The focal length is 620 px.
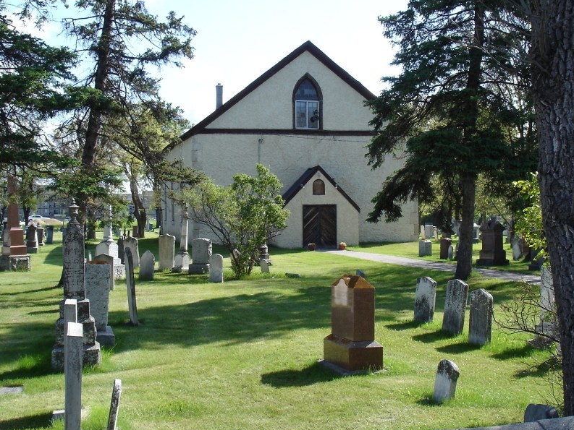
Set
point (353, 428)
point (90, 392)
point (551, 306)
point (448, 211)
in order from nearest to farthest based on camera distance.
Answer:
point (353, 428) → point (90, 392) → point (551, 306) → point (448, 211)

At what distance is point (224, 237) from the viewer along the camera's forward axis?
2119 cm

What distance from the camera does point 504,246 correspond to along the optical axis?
36.8 m

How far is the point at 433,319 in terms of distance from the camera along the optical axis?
12.1 meters

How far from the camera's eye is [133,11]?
1768 cm

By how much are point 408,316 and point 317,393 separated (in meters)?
5.87

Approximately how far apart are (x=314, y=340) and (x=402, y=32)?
11.3 metres

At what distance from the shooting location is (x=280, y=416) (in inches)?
253

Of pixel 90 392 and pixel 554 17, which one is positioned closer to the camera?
pixel 554 17

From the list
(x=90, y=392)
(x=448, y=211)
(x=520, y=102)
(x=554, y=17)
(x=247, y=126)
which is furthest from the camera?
(x=247, y=126)

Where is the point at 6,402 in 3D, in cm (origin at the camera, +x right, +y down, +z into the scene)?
(-321, 215, 708)

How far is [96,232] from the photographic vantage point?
54.3 m

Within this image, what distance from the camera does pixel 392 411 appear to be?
253 inches

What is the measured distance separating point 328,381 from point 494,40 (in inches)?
459

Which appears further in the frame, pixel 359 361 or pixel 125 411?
pixel 359 361

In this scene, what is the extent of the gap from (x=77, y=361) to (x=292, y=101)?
30.5 meters

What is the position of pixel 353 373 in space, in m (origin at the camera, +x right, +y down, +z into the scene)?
(0.86, 2.05, 7.98)

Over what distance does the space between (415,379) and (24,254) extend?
2018cm

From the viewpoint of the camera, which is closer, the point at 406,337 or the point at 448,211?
the point at 406,337

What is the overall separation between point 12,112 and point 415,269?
45.9ft

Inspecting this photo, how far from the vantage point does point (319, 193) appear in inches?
1310

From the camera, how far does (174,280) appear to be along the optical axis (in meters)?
19.7

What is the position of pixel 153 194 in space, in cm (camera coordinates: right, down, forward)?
(-495, -75, 2305)
